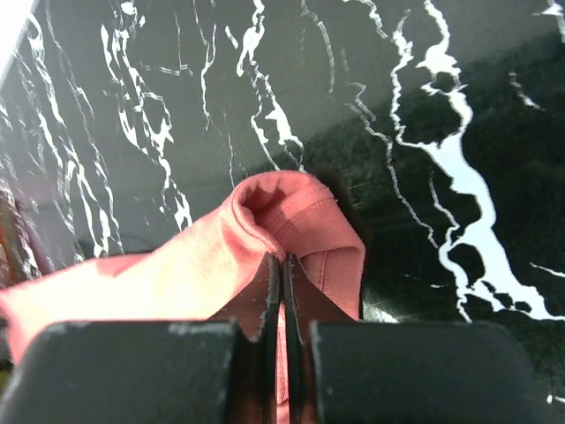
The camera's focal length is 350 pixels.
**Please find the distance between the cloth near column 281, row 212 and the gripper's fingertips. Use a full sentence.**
The cloth near column 281, row 212 lies roughly 2 centimeters from the fingertips.

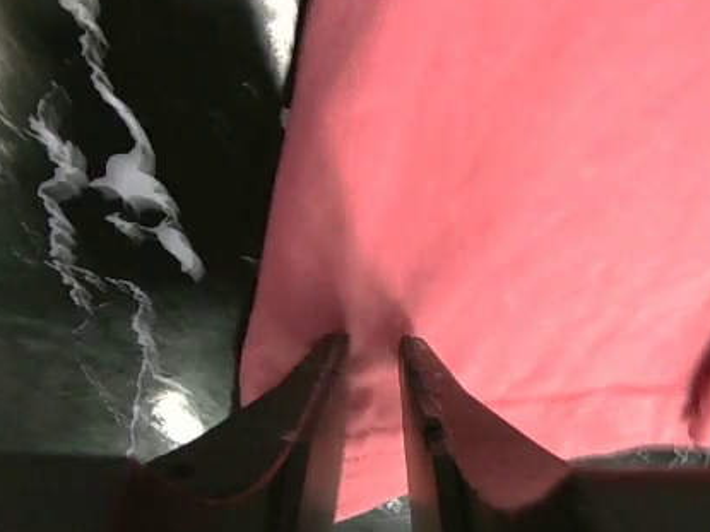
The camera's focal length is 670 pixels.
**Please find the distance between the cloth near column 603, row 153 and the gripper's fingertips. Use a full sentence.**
The cloth near column 603, row 153 lies roughly 7 centimeters from the fingertips.

